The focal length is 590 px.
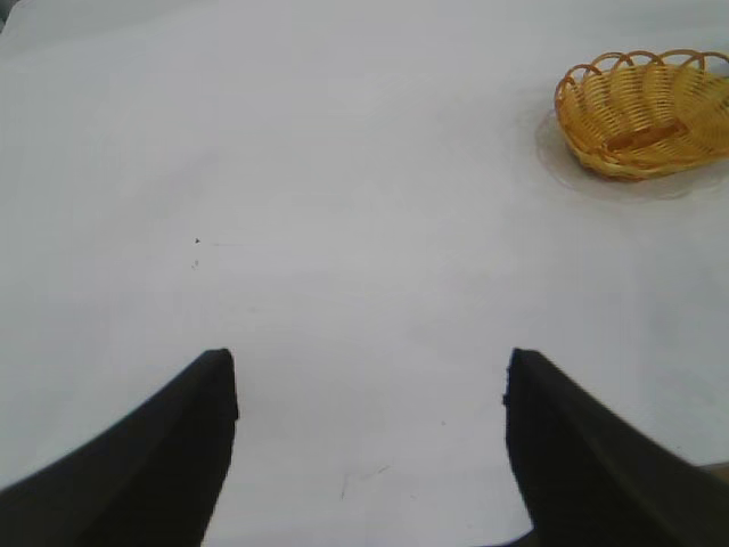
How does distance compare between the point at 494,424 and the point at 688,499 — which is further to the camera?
the point at 494,424

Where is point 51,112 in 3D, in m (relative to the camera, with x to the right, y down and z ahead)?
(-0.267, -0.122, 0.496)

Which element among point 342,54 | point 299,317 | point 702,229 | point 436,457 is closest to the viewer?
point 436,457

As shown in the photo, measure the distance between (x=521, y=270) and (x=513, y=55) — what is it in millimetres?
243

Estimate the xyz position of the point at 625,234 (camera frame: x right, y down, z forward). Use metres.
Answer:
(0.185, -0.018, 0.430)

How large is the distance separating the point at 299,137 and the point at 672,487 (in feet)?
1.45

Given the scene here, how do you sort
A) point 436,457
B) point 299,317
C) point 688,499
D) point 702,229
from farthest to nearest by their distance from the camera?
point 702,229
point 299,317
point 436,457
point 688,499

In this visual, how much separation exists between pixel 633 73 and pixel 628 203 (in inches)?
4.50

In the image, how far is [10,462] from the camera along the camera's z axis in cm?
33.3

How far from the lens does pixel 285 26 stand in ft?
1.87

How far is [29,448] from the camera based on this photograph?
337 millimetres

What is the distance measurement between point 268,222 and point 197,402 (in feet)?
1.12

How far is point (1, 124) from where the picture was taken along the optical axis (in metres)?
0.49

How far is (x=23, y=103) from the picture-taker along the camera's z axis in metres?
0.50

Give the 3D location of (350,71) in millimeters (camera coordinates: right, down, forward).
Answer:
(-20, -169, 533)

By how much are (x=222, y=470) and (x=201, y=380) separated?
2.3cm

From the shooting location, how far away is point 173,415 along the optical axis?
92 millimetres

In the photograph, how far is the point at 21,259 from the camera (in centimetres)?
41.1

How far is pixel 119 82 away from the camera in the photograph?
0.52 meters

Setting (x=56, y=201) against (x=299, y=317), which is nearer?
(x=299, y=317)

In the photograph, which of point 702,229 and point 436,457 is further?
point 702,229

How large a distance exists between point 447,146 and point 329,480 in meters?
0.28

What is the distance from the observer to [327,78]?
1.731 ft
